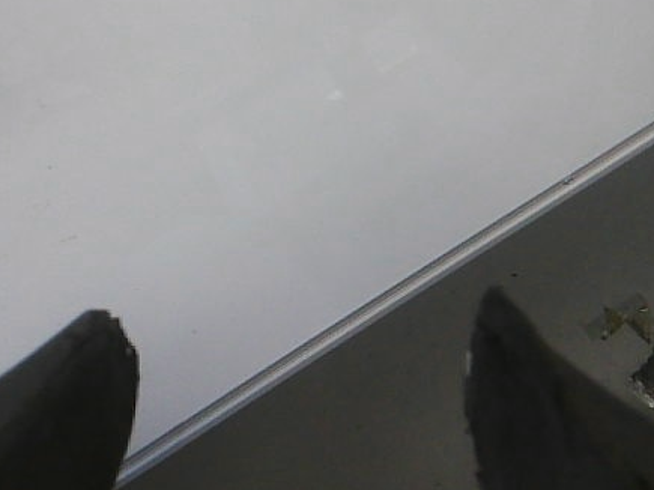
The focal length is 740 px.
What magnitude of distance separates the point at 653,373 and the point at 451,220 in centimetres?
71.7

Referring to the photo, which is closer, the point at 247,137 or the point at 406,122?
the point at 247,137

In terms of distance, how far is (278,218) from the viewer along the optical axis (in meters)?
0.399

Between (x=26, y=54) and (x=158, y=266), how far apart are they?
129mm

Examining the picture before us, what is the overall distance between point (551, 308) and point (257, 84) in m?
0.808

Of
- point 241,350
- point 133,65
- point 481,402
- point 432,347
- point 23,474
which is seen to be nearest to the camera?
point 23,474

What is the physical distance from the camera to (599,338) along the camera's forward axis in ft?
3.455

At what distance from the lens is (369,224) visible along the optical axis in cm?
42.9

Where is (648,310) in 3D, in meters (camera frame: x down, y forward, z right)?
(0.090, 1.064, 0.447)

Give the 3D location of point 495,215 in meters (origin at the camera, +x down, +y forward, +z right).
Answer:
(-0.019, 0.469, 0.105)

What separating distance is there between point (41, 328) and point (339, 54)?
0.202 metres

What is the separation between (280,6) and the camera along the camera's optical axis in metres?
0.332

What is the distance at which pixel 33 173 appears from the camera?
32.6 centimetres

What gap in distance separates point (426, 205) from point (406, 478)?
64.5 centimetres

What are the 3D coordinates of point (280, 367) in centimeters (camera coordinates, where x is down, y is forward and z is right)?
(7.6, 46.3, -2.9)

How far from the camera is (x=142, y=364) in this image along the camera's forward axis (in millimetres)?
415

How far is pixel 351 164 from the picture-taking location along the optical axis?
0.398 metres

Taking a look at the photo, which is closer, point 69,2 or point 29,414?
point 29,414

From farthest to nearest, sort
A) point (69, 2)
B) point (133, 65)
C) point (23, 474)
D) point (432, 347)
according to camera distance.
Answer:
1. point (432, 347)
2. point (133, 65)
3. point (69, 2)
4. point (23, 474)

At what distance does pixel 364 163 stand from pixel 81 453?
31.8cm

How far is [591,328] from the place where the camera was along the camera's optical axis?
1060 mm

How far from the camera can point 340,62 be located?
1.185 ft

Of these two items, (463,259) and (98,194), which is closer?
(98,194)
